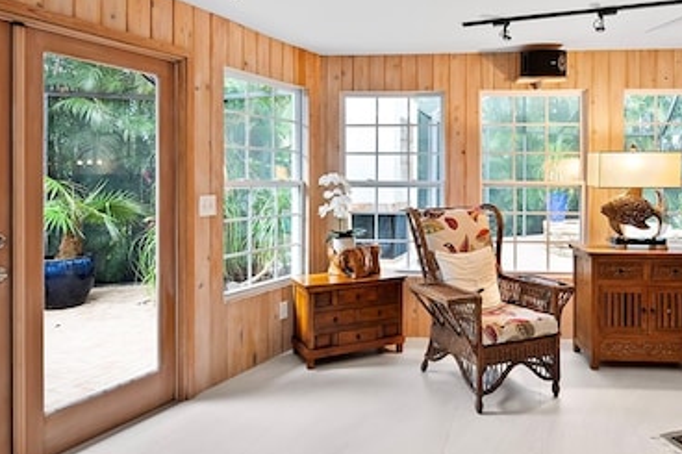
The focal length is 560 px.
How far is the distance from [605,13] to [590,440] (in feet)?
7.85

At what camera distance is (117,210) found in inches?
120

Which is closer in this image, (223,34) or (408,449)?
(408,449)

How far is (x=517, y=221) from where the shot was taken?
4.49 m

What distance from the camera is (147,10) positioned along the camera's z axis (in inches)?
118

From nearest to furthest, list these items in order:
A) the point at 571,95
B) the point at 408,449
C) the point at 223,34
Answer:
the point at 408,449 < the point at 223,34 < the point at 571,95

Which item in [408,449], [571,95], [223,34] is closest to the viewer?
[408,449]

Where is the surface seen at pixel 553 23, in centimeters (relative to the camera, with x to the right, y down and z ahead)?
(142, -136, 351)

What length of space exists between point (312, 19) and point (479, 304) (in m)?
2.07

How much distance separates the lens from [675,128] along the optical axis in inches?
166

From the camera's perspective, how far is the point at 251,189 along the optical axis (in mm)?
3981

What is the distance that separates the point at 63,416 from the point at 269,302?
61.5 inches

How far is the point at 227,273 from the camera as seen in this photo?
12.3 ft

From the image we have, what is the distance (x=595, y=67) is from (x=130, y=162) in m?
3.48

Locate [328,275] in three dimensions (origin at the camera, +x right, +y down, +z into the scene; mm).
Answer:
(-78, 342, 4127)

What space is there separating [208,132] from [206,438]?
5.65 feet

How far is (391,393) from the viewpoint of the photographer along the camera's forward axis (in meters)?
3.38

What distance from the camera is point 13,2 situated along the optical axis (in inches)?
93.1

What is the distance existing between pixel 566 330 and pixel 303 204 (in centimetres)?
231

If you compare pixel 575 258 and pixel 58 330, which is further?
pixel 575 258

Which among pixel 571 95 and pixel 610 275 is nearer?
pixel 610 275

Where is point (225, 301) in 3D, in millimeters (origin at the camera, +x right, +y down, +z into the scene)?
(-728, 460, 3655)

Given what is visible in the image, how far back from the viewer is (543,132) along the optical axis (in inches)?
173
